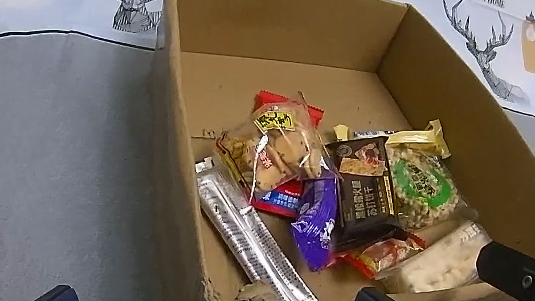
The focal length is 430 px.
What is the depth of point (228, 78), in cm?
42.8
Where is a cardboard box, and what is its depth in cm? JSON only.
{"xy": [236, 35], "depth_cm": 43.4}
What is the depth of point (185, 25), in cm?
41.8
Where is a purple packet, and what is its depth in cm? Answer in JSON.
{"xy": [311, 230], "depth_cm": 28.1}
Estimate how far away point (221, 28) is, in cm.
42.6
